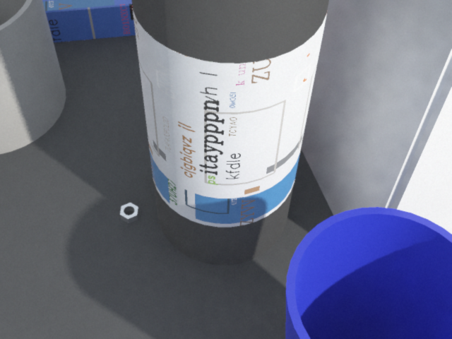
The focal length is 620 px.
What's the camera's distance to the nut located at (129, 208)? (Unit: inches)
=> 14.0
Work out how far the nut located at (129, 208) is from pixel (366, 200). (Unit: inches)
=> 5.3
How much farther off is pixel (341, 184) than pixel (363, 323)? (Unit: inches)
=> 1.9
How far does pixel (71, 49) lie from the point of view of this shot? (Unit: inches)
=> 17.2
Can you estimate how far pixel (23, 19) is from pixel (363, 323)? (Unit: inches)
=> 9.1
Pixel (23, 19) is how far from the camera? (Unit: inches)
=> 12.9
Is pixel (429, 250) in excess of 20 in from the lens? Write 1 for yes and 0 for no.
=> 0
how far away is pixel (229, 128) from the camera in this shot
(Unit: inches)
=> 9.7
